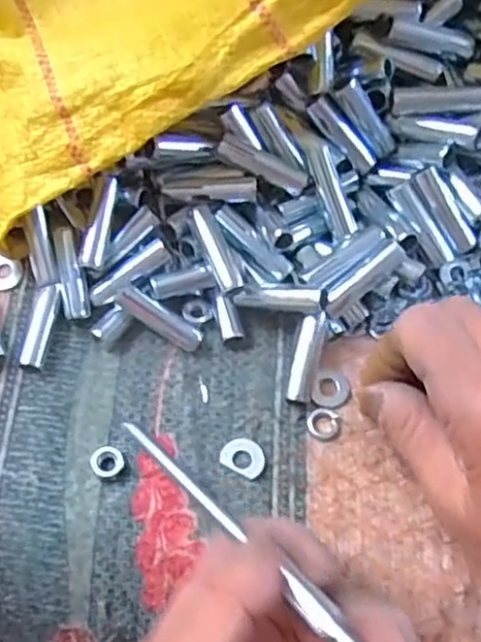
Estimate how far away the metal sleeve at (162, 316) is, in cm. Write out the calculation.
Endpoints: (117, 293), (200, 345)
Actual size ≈ 4.4 cm
Size in the image = √((200 - 117)² + (345 - 293)²) = 98 px
Focal length ≈ 700 px
Distance from the camera = focal length · actual size / size in the image = 700 · 4.4 / 98 = 31.4 cm
